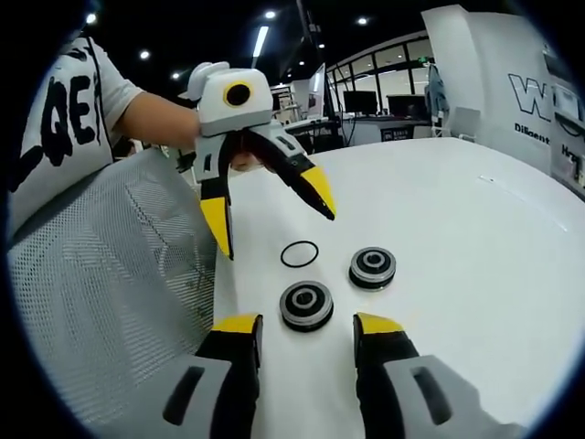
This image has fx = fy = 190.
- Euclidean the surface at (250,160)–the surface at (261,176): 0.314 meters.
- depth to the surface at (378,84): 2.879 meters.
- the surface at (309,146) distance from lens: 2.732 meters.
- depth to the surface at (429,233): 0.203 meters.
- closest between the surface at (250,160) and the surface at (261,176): The surface at (250,160).
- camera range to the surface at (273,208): 0.338 meters.
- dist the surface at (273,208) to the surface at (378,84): 4.059 meters.
